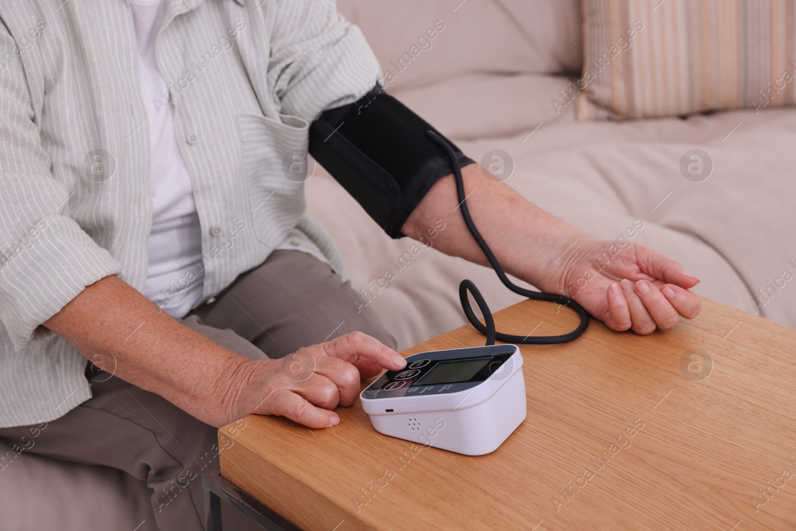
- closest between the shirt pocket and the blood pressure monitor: the blood pressure monitor
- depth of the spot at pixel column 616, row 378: 85.7 centimetres
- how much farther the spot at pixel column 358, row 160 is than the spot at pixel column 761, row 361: 21.1 centimetres
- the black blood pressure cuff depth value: 107.8 centimetres
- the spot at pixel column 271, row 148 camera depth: 112.9 centimetres
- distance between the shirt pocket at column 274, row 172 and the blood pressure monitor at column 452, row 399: 47.5 centimetres
